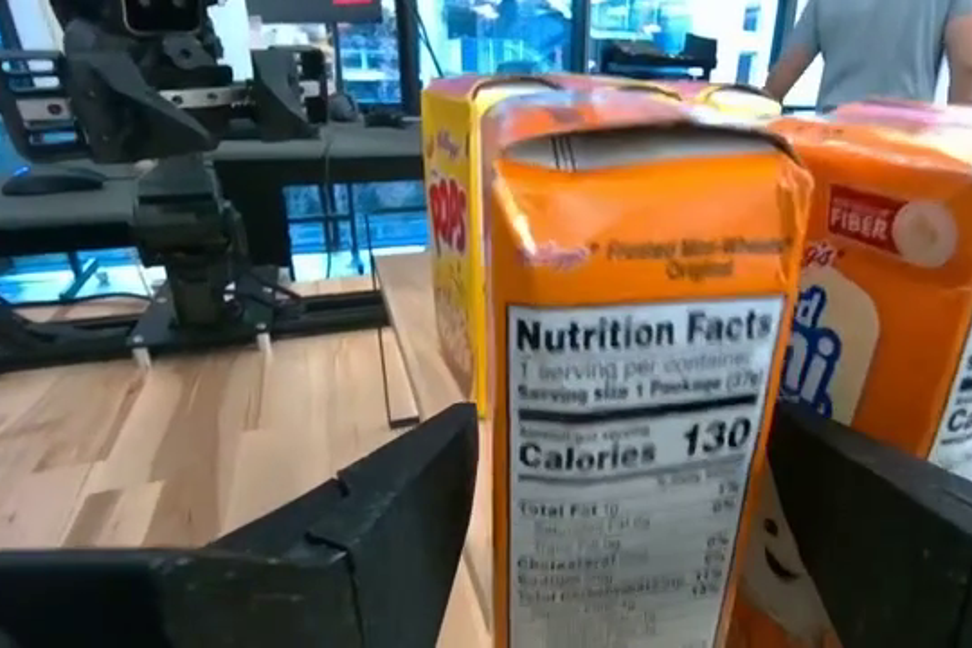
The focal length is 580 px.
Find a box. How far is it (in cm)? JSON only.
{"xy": [648, 200], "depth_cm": 6.8}
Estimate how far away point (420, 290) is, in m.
0.363
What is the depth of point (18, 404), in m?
0.492
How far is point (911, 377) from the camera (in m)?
0.086
